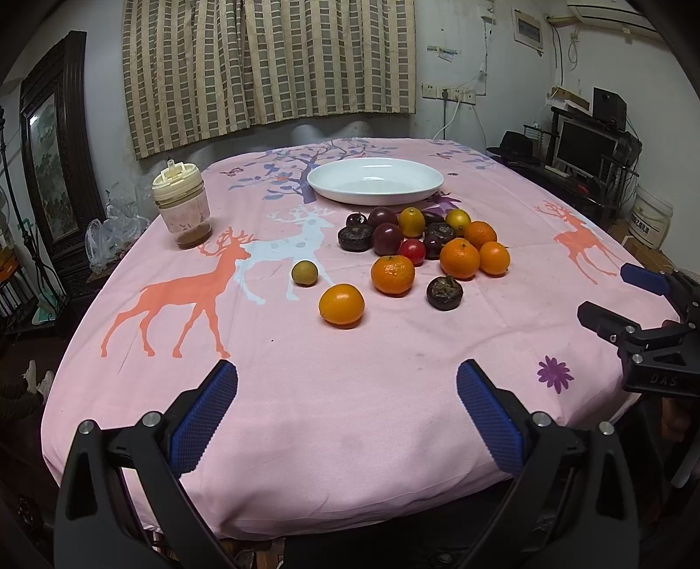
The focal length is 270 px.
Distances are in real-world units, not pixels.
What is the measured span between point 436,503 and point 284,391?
0.443 ft

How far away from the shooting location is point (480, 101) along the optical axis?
1133 mm

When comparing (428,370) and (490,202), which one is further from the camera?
(490,202)

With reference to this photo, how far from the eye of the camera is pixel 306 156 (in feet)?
2.342

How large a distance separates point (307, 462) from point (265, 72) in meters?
1.261

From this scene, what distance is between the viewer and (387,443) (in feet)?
0.476

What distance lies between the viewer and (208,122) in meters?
0.906

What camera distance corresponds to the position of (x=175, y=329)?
9.37 inches

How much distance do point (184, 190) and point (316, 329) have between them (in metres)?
0.279

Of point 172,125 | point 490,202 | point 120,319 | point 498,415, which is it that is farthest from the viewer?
point 172,125

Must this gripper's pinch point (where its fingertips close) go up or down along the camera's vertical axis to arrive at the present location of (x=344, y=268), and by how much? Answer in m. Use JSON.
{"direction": "up", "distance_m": 0.056}

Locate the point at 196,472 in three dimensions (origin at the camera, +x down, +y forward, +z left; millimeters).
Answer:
(122, 127, 99)

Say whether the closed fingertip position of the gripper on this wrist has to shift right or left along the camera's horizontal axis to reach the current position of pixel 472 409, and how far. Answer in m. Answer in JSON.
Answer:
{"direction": "right", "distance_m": 0.050}

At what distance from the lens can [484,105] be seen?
1.146m

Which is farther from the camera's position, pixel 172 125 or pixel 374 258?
pixel 172 125

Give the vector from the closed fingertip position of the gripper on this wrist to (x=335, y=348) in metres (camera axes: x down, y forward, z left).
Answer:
(0.015, 0.087, 0.008)

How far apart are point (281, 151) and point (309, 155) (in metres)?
0.135

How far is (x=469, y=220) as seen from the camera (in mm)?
334

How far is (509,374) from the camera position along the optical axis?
16.7 cm

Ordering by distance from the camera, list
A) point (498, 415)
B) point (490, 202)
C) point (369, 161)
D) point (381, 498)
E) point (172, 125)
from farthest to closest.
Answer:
1. point (172, 125)
2. point (369, 161)
3. point (490, 202)
4. point (381, 498)
5. point (498, 415)

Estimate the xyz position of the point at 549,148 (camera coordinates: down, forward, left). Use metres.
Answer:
(-0.893, 1.175, -1.298)

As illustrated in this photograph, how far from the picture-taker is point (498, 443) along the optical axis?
6.6 cm

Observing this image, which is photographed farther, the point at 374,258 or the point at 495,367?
the point at 374,258

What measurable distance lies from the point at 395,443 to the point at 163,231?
0.505 m

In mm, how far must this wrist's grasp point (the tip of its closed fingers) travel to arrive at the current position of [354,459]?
68

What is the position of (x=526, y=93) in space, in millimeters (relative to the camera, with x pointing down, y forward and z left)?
(-1205, 1054, -1116)

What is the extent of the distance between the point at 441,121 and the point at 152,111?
151.0 cm
